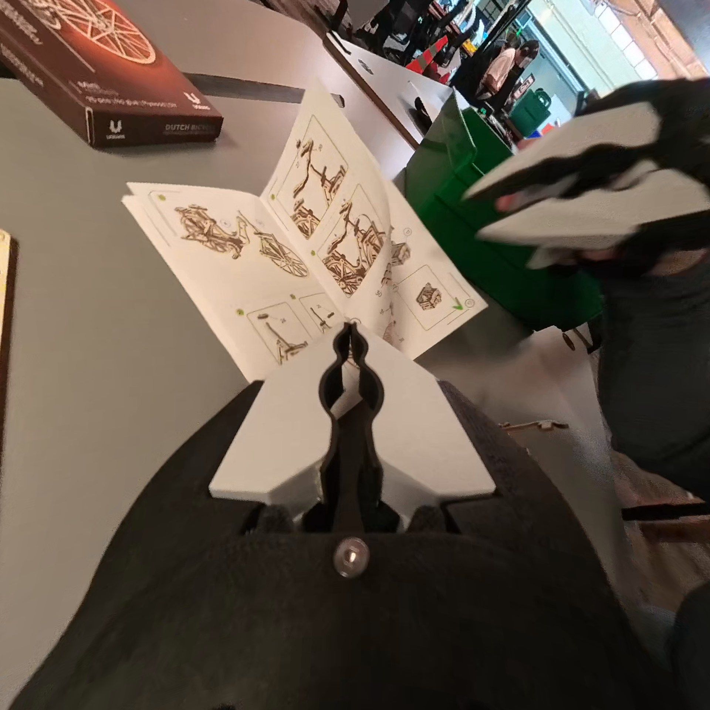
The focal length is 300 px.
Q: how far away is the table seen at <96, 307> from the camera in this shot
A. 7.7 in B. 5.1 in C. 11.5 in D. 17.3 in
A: B.
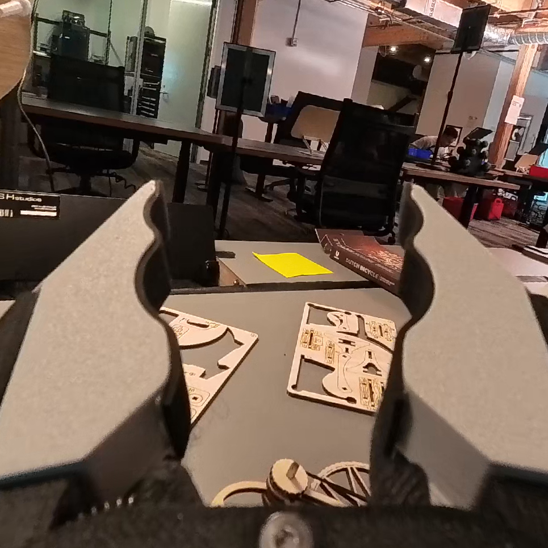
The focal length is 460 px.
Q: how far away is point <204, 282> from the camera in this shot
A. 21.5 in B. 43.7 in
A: A.
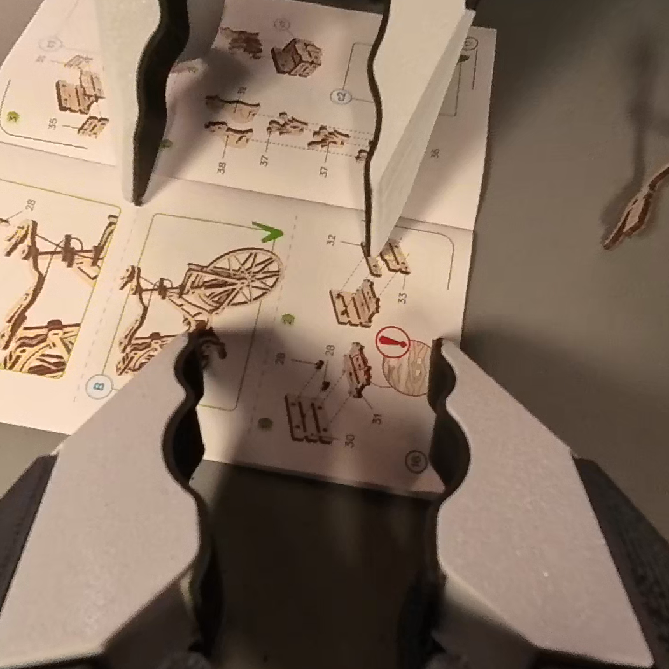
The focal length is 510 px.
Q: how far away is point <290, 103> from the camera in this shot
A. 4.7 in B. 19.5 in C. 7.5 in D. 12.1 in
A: C.
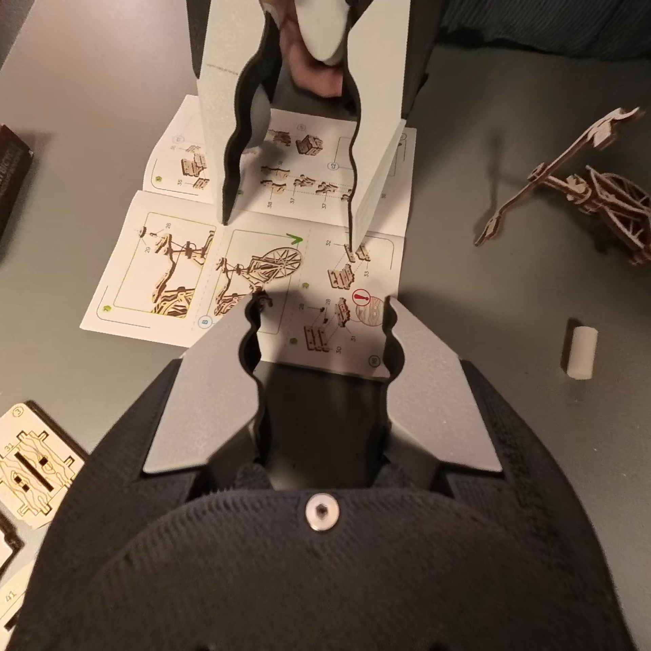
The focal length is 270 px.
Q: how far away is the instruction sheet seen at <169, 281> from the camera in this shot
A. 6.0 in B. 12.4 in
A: A.
